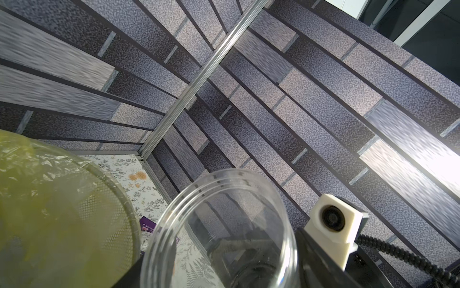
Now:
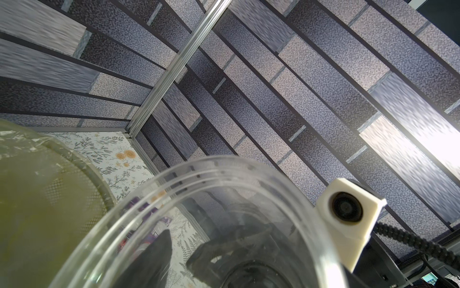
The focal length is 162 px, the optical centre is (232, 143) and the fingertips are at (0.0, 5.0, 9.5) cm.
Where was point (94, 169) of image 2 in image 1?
[121, 188]
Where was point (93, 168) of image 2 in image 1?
[120, 187]
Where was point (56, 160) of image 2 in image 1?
[93, 180]
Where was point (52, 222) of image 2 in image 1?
[84, 234]
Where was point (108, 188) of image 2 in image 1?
[131, 204]
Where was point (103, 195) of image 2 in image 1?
[127, 210]
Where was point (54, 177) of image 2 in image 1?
[90, 194]
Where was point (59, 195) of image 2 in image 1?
[92, 210]
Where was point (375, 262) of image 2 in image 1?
[371, 279]
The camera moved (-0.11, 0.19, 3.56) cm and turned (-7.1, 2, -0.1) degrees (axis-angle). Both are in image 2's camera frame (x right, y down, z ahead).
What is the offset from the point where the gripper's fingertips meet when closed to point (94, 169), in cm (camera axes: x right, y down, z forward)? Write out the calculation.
In image 1: (121, 188)
Lens distortion: small
Without the rotation = (121, 188) rotated by (7.1, -2, 0.1) degrees = (116, 168)
Disparity in x = 116 - 94 = 22 px
Pixels from centre = 116 - 232 = -116 px
Depth = (focal length × move right - pixels from centre × move ahead) / disparity = (162 × (-0.11) - (-116) × 3.56) / 22 = (-17.82 - (-412.96)) / 22 = 395.14 / 22 = 18.0 cm
Right of the camera ≈ -15.4 cm
Down from the camera ≈ 2.7 cm
Offset = (right, down, depth) - fingertips = (-15.4, 2.7, 18.0) - (0.0, 5.0, 9.5) = (-15.4, -2.3, 8.5) cm
Would closing now pinch that exact spot? no
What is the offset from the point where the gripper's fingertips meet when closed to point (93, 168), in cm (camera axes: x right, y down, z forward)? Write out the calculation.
In image 1: (120, 187)
Lens distortion: small
Without the rotation = (120, 187) rotated by (7.1, -2, 0.1) degrees = (114, 167)
Disparity in x = 114 - 93 = 21 px
Pixels from centre = 114 - 232 = -118 px
Depth = (focal length × move right - pixels from centre × move ahead) / disparity = (162 × (-0.11) - (-118) × 3.56) / 21 = (-17.82 - (-420.08)) / 21 = 402.26 / 21 = 19.2 cm
Right of the camera ≈ -16.6 cm
Down from the camera ≈ 2.8 cm
Offset = (right, down, depth) - fingertips = (-16.6, 2.8, 19.2) - (0.0, 5.0, 9.5) = (-16.6, -2.2, 9.7) cm
Would closing now pinch that exact spot? no
